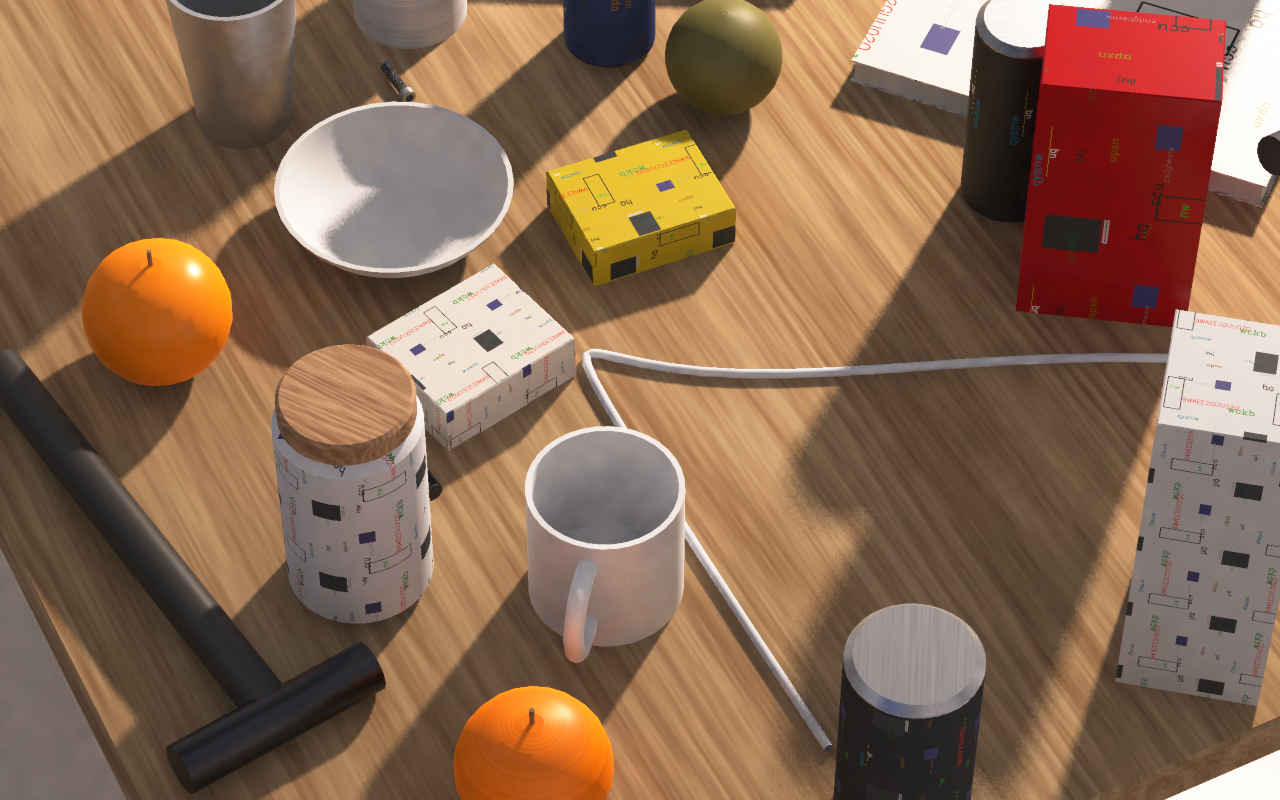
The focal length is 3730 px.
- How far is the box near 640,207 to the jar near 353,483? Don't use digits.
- one foot
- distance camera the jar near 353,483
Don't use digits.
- six feet
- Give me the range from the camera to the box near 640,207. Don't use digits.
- seven feet
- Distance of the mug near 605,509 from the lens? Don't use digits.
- six feet
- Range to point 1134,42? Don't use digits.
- six feet
